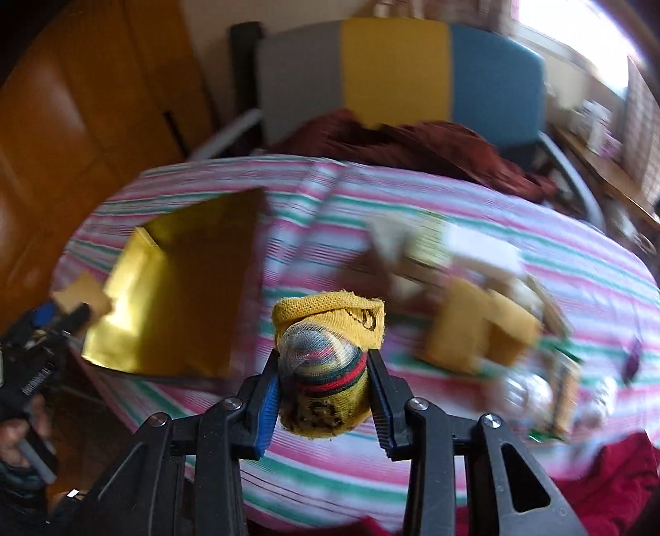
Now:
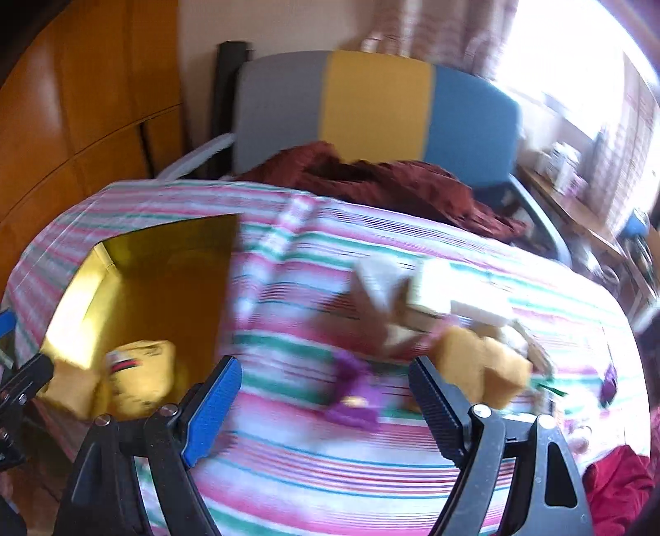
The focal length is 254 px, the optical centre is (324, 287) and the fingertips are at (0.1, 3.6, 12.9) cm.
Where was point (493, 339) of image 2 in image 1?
[500, 293]
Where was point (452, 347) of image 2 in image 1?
[457, 300]
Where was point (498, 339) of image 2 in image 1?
[505, 294]
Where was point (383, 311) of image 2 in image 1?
[390, 266]
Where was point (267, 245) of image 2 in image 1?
[295, 211]
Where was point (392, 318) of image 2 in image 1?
[399, 272]
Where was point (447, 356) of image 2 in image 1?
[452, 310]
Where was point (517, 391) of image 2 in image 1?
[524, 349]
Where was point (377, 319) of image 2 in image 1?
[386, 273]
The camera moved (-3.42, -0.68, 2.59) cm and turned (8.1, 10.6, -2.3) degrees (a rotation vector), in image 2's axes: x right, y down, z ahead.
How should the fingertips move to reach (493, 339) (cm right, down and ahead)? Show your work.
Same point in image 1: (500, 293)
Lens distortion: large, but it mostly cancels out here
Without the rotation = (500, 293) rotated by (-8.1, -10.6, 2.3) degrees = (439, 333)
Shift in x = 439 - 493 = -54 px
Pixels from centre = 439 - 324 = 115 px
Depth = (focal length * move right - pixels from centre * move ahead) / shift = (254 * (-3.42) - 115 * 2.59) / (-54) = (-868.68 - 297.85) / (-54) = -1166.53 / (-54) = 21.6 cm
Right of the camera ≈ 17.5 cm
Down from the camera ≈ 5.4 cm
Offset = (right, down, depth) - fingertips = (17.5, 5.4, 21.6) - (0.1, 3.6, 12.9) = (17.4, 1.8, 8.7) cm
Would the fingertips close on that exact spot? no
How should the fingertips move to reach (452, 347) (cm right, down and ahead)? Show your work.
Same point in image 1: (457, 300)
Lens distortion: large, but it mostly cancels out here
Without the rotation = (457, 300) rotated by (-8.1, -10.6, 2.3) degrees = (402, 338)
Shift in x = 402 - 452 = -50 px
Pixels from centre = 402 - 324 = 78 px
Depth = (focal length * move right - pixels from centre * move ahead) / shift = (254 * (-3.42) - 78 * 2.59) / (-50) = (-868.68 - 202.02) / (-50) = -1070.7 / (-50) = 21.4 cm
Right of the camera ≈ 12.2 cm
Down from the camera ≈ 5.6 cm
Offset = (right, down, depth) - fingertips = (12.2, 5.6, 21.4) - (0.1, 3.6, 12.9) = (12.1, 2.0, 8.5) cm
Would the fingertips close on that exact spot? no
